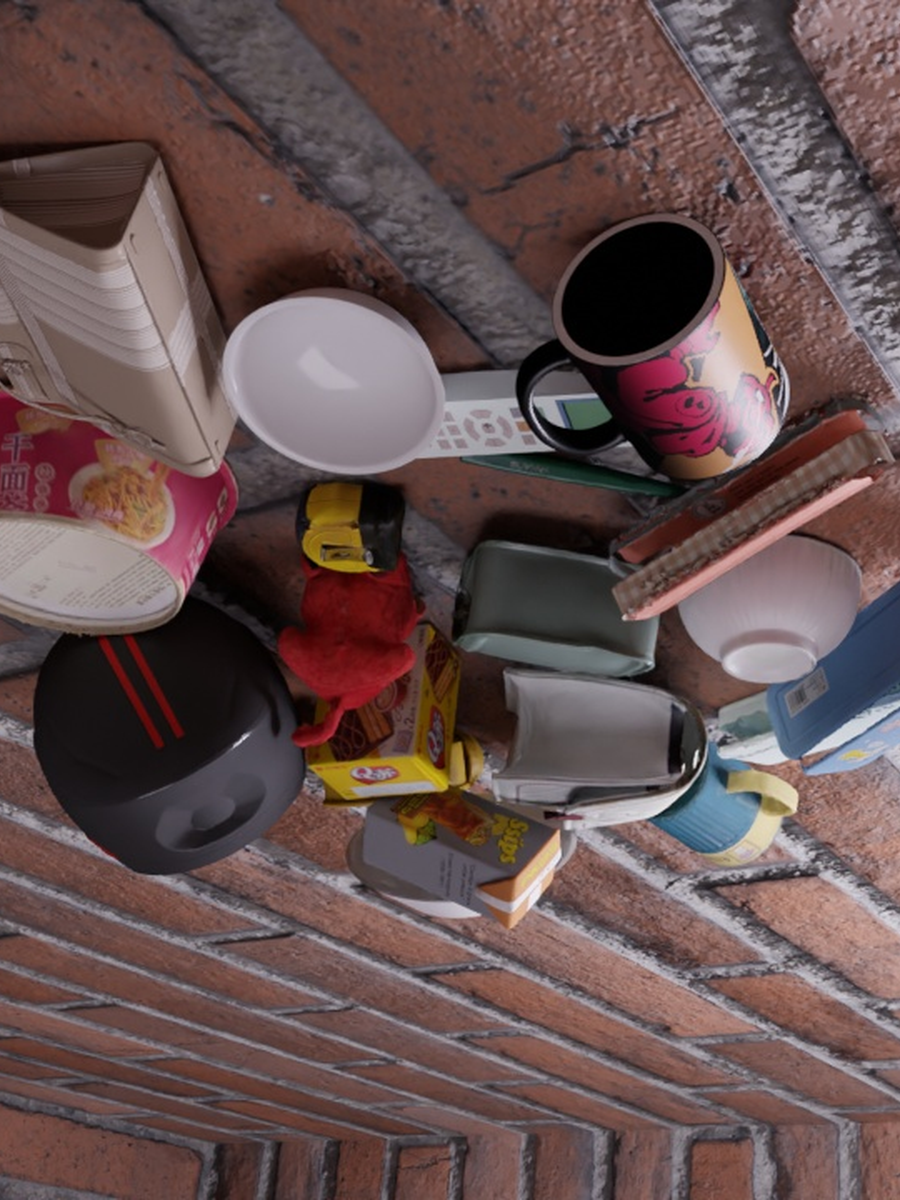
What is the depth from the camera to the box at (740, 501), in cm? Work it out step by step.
Edge pixels: (613, 592), (881, 427)
Physical size across the view ~ 17.5 cm
Size in pixels = sqrt((881 - 613)**2 + (592 - 427)**2) = 315 px
Focal length ~ 1530 px
Depth = focal length * physical size / size in pixels = 1530 * 17.5 / 315 = 85.0 cm
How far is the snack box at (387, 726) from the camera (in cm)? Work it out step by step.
Edge pixels: (421, 623), (421, 793)
Physical size across the view ~ 11.9 cm
Size in pixels = 793 - 623 = 170 px
Depth = focal length * physical size / size in pixels = 1530 * 11.9 / 170 = 107.1 cm
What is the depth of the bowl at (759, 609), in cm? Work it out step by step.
Edge pixels: (710, 657), (858, 564)
Physical size across the view ~ 11.0 cm
Size in pixels = sqrt((858 - 710)**2 + (657 - 564)**2) = 175 px
Depth = focal length * physical size / size in pixels = 1530 * 11.0 / 175 = 96.2 cm
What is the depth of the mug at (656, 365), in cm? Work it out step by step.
Edge pixels: (606, 230), (734, 470)
Physical size across the view ~ 12.7 cm
Size in pixels = sqrt((734 - 606)**2 + (470 - 230)**2) = 272 px
Depth = focal length * physical size / size in pixels = 1530 * 12.7 / 272 = 71.4 cm
